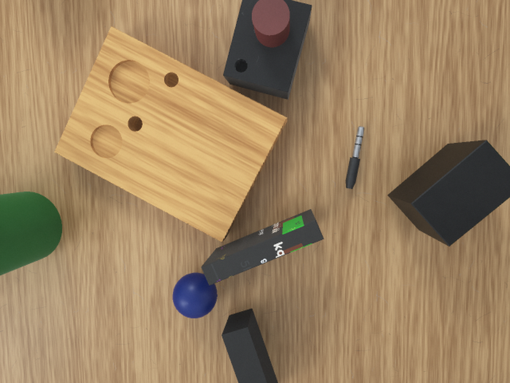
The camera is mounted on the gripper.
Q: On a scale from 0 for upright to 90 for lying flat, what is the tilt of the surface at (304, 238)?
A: ~90°.
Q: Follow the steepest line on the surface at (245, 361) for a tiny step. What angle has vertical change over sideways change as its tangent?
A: ~0°.
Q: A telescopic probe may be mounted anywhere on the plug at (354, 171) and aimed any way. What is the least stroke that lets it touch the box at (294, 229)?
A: ~4 centimetres.
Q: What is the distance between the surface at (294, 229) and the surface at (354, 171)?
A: ~9 centimetres.
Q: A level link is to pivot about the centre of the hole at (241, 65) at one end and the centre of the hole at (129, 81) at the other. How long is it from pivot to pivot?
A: ~11 centimetres.
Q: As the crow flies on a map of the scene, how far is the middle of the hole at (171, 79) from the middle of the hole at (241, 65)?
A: ~7 centimetres.
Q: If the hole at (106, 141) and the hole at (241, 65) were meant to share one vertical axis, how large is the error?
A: ~14 centimetres.
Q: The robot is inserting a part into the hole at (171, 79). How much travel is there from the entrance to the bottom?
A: ~1 centimetre.
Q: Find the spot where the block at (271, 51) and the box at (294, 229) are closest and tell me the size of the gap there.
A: ~11 centimetres.
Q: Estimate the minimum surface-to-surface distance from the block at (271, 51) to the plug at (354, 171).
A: ~7 centimetres.
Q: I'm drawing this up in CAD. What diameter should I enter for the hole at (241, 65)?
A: ~1 centimetre.
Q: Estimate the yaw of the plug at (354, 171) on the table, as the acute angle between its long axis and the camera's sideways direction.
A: ~80°.
